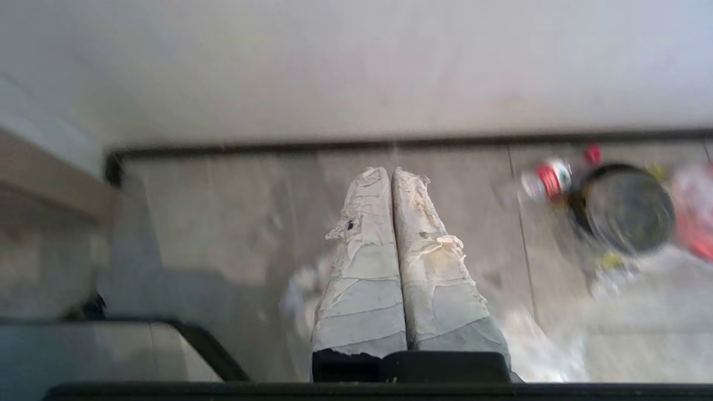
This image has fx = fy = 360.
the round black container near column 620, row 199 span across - 18.3cm
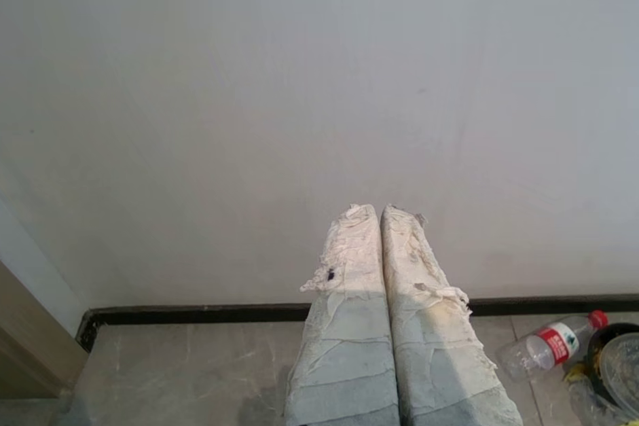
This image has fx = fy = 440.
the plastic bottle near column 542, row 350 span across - 6.4cm
